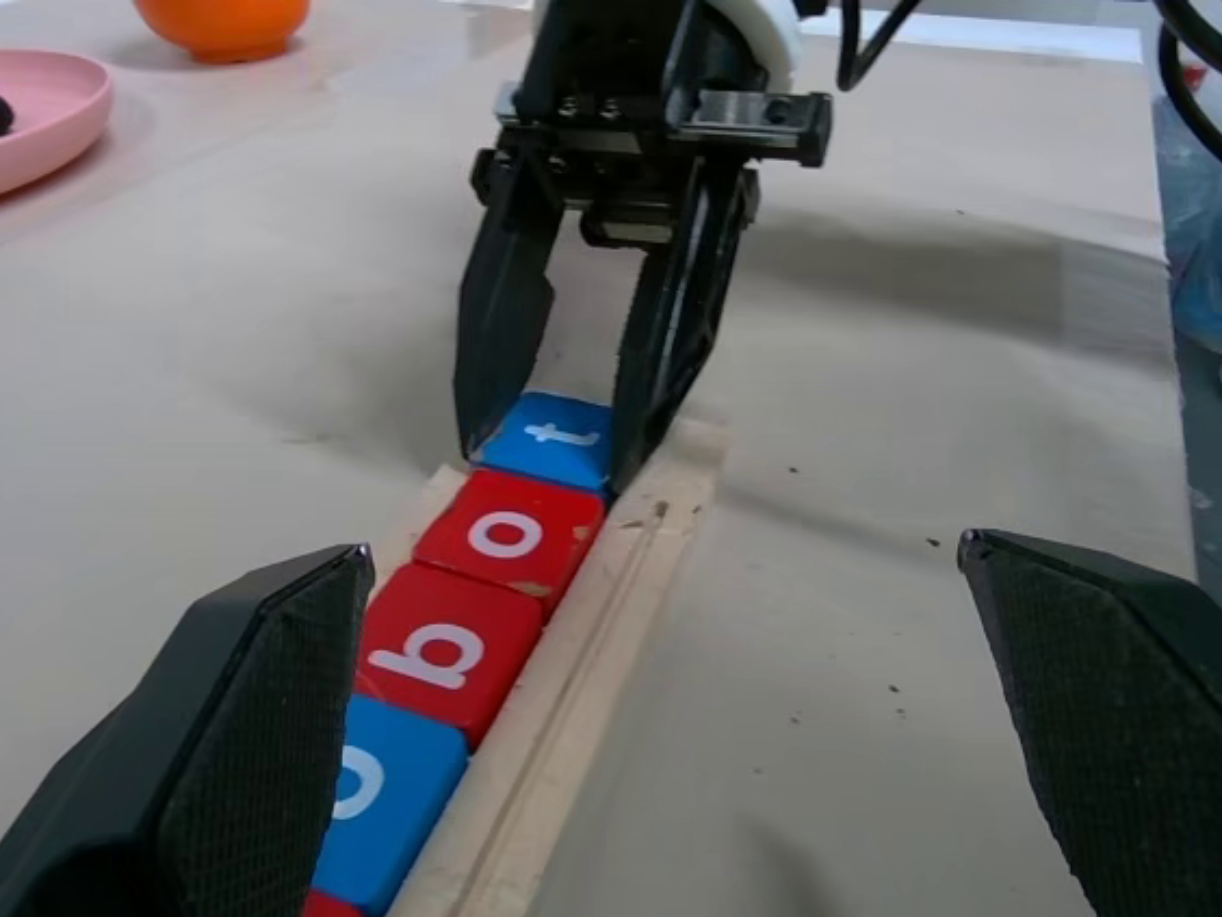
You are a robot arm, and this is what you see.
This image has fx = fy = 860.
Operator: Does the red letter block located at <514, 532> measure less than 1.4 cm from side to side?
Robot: No
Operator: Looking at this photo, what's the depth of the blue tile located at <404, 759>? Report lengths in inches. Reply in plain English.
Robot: The z-distance from the camera to the blue tile located at <404, 759> is 5.2 in.
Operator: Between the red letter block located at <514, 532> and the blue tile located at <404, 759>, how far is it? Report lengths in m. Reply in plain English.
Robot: The straight-line distance between the blue tile located at <404, 759> and the red letter block located at <514, 532> is 0.054 m.
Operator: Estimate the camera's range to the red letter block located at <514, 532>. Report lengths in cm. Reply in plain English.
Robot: In this image, the depth of the red letter block located at <514, 532> is roughly 17.2 cm.
